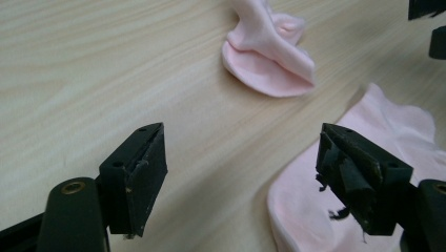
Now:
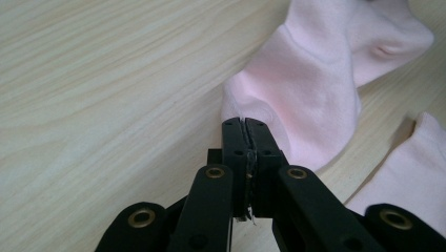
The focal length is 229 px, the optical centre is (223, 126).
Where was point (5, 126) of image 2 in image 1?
[10, 64]
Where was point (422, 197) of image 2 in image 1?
hidden
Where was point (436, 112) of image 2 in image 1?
[383, 87]
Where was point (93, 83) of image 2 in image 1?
[92, 37]
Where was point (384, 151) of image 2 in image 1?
[340, 112]
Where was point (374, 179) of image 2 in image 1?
hidden
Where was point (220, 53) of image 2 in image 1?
[205, 24]
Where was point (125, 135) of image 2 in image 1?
[119, 81]
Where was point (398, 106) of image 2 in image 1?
[353, 79]
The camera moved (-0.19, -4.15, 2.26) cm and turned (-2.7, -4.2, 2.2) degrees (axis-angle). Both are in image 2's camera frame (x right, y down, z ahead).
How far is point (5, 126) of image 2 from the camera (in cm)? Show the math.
In image 1: (10, 64)
Lens distortion: small
Corrected for the turn = (10, 64) rotated by (2.7, 4.2, -2.2) degrees = (35, 64)
Parallax in y = 64 - 126 = -62 px
Pixels from centre = 64 - 126 = -62 px
Depth = (focal length * move down - pixels from centre * move ahead) / parallax = (229 * (-4.15) - (-62) * 2.26) / (-62) = (-950.35 - (-140.12)) / (-62) = -810.23 / (-62) = 13.1 cm
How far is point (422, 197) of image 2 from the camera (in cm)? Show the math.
In image 1: hidden, so can't triangulate
Depth by eye ≈ 14.8 cm
